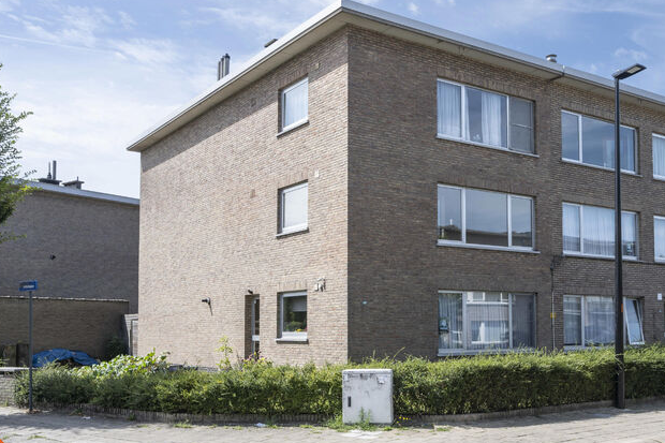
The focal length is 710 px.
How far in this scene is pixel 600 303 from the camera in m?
20.6

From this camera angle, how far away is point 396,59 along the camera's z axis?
1682cm

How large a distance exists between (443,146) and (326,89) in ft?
10.5

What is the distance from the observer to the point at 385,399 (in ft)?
39.9

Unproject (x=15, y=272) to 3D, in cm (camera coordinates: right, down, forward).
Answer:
(-1387, 226, 3134)

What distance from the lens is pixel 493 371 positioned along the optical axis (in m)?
13.0

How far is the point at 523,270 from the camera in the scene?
18.5 m

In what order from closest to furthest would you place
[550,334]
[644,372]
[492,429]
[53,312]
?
[492,429] → [644,372] → [550,334] → [53,312]

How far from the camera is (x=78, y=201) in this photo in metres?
33.8

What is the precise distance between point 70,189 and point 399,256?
71.5 feet

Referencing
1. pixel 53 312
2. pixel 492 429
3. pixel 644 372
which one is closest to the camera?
pixel 492 429

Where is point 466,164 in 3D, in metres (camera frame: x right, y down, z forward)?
(3.38, -1.44, 17.78)

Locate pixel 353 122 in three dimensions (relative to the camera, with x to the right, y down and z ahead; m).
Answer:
(0.47, -2.23, 15.98)

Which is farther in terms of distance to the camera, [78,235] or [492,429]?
[78,235]

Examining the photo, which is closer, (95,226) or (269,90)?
(269,90)

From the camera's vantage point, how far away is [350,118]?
52.2ft

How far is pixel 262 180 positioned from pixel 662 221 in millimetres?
13366

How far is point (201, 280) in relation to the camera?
71.5ft

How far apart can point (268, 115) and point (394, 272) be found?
5.97 metres

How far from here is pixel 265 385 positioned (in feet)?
41.4

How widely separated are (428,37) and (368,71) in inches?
70.3

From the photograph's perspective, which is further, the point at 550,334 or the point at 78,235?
the point at 78,235

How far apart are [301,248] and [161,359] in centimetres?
426
